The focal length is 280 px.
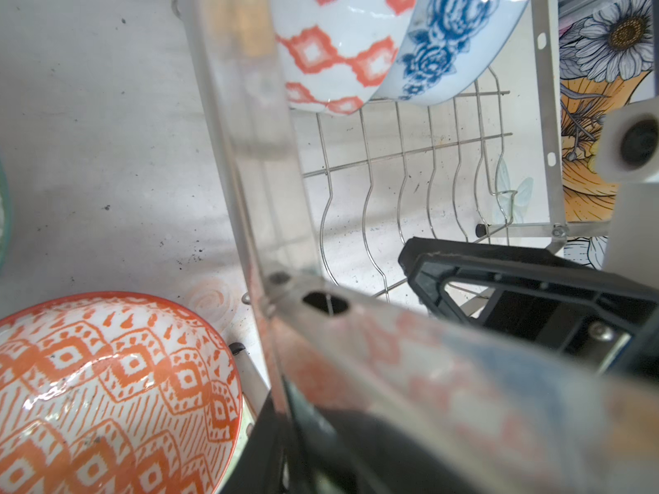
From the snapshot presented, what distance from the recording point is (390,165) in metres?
0.254

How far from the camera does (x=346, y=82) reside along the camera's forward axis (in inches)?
3.87

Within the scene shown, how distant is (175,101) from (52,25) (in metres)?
0.061

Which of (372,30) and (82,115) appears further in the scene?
(82,115)

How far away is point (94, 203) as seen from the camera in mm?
144

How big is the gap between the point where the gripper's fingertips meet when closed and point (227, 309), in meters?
0.112

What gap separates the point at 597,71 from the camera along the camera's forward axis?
48.1 centimetres

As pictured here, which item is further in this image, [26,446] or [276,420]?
[26,446]

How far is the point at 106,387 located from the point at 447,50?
8.47 inches

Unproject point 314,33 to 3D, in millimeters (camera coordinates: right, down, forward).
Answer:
(-5, -63, 85)

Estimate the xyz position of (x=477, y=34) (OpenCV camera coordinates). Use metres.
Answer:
(0.056, -0.076, 0.107)

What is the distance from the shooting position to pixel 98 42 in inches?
5.54

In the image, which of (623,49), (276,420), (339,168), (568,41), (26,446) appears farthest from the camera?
(568,41)

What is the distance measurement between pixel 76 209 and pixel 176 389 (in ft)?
0.351

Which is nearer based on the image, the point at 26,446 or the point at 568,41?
the point at 26,446

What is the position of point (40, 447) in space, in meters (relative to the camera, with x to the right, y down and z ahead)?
(-0.135, 0.087, 0.124)

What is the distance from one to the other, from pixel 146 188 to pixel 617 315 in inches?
8.86

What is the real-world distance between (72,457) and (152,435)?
1.32 inches

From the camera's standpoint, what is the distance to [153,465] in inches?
5.76

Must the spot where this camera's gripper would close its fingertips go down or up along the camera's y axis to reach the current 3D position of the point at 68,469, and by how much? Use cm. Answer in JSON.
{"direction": "down", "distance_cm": 5.3}

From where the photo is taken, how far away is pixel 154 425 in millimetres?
150

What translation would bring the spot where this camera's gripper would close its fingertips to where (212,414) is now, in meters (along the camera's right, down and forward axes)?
(-0.058, 0.037, 0.055)

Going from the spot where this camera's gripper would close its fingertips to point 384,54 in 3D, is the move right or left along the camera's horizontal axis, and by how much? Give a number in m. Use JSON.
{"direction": "right", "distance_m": 0.025}

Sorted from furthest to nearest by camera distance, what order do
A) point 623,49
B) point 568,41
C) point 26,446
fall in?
point 568,41 > point 623,49 > point 26,446

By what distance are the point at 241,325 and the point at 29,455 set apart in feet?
0.363

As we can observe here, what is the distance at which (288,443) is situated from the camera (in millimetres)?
65

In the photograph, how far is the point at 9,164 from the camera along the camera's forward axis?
0.410 feet
